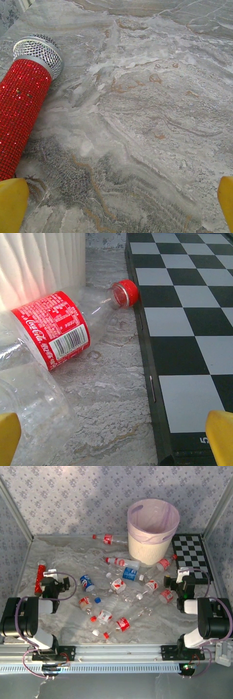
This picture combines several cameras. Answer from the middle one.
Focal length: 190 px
Would the gripper have to move left or right to meet the red-capped bottle @ column 50, row 330? Answer in a sentence.
Relative to the end effector, the red-capped bottle @ column 50, row 330 falls on the left.
Along the approach direction, how far must the gripper still advance to reach the red-capped bottle @ column 50, row 330? [inches] Answer in a sentence.
Along the gripper's pointing direction, the red-capped bottle @ column 50, row 330 lies ahead of the fingertips by 2.9 inches.
Across and up/down, how far is the black-and-white chequered board @ column 197, row 305 from where the TCP is pointing? [inches] Answer in a sentence.
For the TCP to aim directly at the black-and-white chequered board @ column 197, row 305, the required in-plane correction is 3.5 inches to the right and 1.2 inches up.
I need the approach-axis distance from the fingertips to the black-and-white chequered board @ column 197, row 305. [inches] Answer in a sentence.
Only counting the approach direction, the black-and-white chequered board @ column 197, row 305 is forward of the fingertip plane by 4.9 inches.
